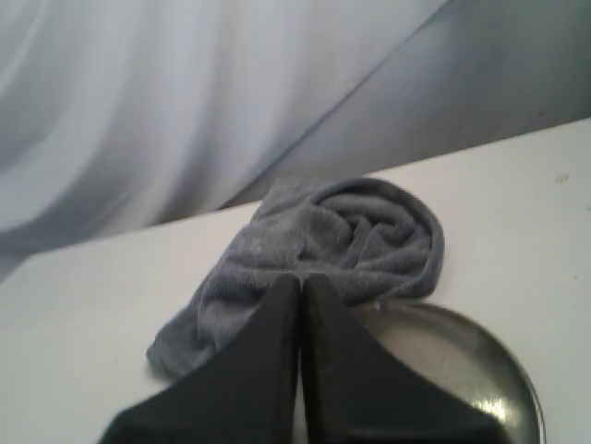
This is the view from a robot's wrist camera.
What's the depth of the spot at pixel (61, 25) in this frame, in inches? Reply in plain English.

The depth of the spot at pixel (61, 25) is 36.5 inches.

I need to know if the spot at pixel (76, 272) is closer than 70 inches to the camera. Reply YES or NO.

YES

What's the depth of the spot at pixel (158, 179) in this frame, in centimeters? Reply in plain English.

Measured from the camera, the spot at pixel (158, 179) is 110.2 centimeters away.

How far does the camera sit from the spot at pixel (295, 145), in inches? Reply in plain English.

Looking through the camera, the spot at pixel (295, 145) is about 40.0 inches away.

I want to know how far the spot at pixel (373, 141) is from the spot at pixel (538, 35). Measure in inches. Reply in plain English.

The actual distance between the spot at pixel (373, 141) and the spot at pixel (538, 35) is close to 13.8 inches.

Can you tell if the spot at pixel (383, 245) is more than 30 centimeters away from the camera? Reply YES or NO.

YES

